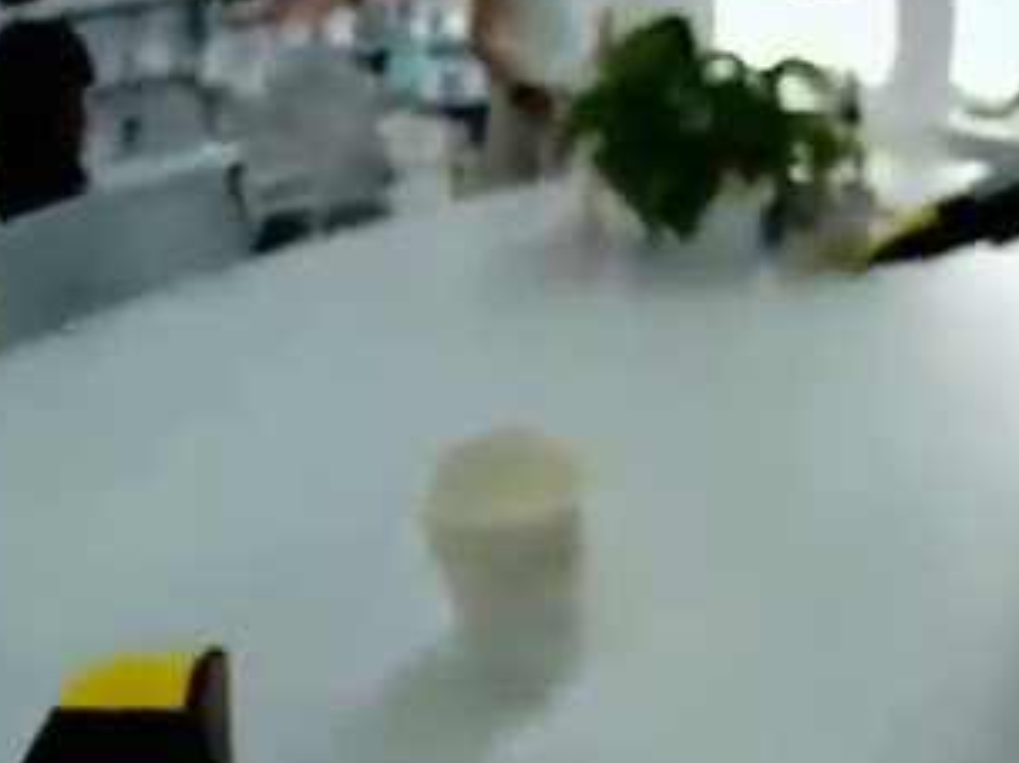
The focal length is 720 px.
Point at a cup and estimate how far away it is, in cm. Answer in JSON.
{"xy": [526, 623], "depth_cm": 30.1}
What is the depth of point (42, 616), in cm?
32.8
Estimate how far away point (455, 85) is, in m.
5.22
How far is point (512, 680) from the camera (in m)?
0.33
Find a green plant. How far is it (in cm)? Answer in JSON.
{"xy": [684, 126], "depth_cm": 80.4}
